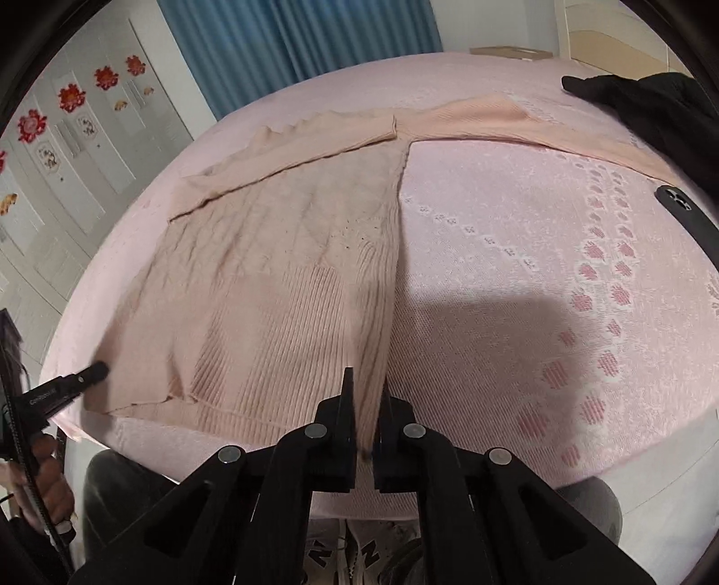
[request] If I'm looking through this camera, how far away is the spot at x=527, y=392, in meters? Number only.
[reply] 0.105
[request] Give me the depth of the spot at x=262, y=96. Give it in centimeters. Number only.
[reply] 157.5
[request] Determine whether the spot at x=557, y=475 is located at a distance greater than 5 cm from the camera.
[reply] Yes.
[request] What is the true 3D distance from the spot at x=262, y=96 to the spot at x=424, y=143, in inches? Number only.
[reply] 83.5
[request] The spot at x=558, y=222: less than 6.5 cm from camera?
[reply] No.
